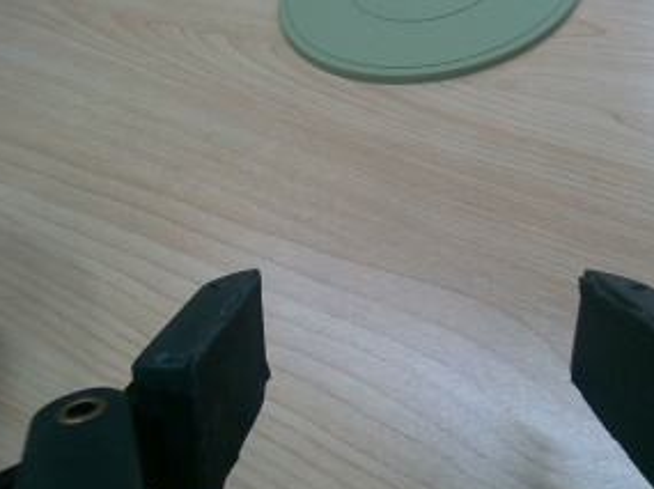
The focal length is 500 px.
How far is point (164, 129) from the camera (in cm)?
24.2
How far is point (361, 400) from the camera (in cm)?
15.8
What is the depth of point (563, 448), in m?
0.14
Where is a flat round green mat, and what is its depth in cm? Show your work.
Location: (425, 33)
Opposite edges: (290, 42), (538, 42)
Apparent size = 538 - 290 = 248 px
Physical size ≈ 12.0 cm
Depth = focal length * physical size / apparent size = 500 * 12.0 / 248 = 24.2 cm
